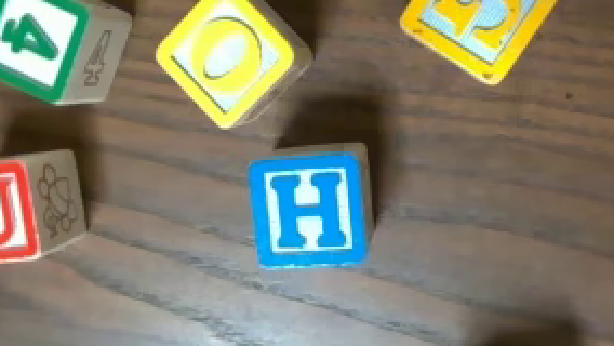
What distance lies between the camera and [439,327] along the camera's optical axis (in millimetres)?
220

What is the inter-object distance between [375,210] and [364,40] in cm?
5.2

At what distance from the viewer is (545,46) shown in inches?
8.01

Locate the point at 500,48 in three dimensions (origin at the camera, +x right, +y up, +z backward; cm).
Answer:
(4.8, 3.1, -17.7)

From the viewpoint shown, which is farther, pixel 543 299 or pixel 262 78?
pixel 543 299

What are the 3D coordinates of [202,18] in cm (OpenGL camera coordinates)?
(-2.9, 4.2, -18.9)

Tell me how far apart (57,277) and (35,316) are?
17mm

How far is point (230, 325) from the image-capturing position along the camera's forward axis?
232 millimetres

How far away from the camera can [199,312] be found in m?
0.234

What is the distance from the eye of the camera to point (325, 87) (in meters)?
0.216

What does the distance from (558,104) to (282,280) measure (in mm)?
100

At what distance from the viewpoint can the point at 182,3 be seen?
0.722 feet

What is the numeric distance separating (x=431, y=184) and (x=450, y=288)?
0.108 feet

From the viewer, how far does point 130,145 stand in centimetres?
23.0

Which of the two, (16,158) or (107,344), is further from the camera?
(107,344)

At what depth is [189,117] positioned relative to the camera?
0.738 ft

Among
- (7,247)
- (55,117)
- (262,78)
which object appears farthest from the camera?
(55,117)

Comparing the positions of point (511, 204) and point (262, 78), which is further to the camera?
point (511, 204)

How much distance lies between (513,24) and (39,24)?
0.130 meters

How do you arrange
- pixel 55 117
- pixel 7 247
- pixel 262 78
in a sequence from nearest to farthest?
pixel 262 78, pixel 7 247, pixel 55 117

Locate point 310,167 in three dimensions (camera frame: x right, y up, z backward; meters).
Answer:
(0.001, 0.002, -0.190)

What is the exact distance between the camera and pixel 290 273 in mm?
226

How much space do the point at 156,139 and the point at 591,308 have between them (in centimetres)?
14.4
